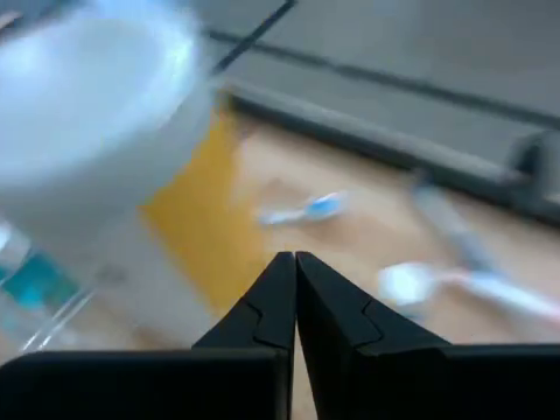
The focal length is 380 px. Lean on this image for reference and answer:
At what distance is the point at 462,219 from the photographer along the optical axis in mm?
320

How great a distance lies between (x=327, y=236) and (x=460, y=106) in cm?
139.0

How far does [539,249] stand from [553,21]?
1.909 meters

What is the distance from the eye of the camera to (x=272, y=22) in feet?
6.719

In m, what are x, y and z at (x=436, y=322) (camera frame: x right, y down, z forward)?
(0.113, 0.081, 0.278)

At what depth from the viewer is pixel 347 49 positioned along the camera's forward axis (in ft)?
5.890

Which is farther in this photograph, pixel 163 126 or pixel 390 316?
pixel 163 126

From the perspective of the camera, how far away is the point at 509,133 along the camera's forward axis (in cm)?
137.8

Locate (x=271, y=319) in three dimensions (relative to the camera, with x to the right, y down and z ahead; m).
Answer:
(-0.002, 0.019, 0.067)

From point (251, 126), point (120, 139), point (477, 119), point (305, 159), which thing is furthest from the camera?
point (477, 119)

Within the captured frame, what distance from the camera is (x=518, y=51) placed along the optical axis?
5.317 feet

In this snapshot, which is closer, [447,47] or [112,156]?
[112,156]

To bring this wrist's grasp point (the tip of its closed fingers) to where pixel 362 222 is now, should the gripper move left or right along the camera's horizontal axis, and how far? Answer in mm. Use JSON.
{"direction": "right", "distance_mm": 65}

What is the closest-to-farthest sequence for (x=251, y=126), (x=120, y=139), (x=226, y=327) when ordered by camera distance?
(x=226, y=327), (x=120, y=139), (x=251, y=126)

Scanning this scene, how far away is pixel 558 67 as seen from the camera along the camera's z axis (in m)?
1.537

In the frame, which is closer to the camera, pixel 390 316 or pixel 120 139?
pixel 390 316

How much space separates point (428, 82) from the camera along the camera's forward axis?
159.7 cm

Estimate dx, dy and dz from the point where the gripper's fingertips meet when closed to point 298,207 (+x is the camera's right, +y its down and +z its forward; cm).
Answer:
(1.0, -2.0, 24.0)

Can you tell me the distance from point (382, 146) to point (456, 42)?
1664mm

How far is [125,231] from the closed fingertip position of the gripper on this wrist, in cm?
8.3

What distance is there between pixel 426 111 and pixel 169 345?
1.449m

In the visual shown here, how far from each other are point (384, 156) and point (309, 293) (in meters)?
0.296

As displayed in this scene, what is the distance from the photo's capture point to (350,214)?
339 millimetres

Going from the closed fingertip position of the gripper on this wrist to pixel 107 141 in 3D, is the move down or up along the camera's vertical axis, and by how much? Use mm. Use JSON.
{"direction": "up", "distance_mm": 41}

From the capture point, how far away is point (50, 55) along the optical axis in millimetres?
150

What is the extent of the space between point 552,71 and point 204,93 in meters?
1.831

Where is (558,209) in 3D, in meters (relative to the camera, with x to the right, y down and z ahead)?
(0.214, 0.000, 0.300)
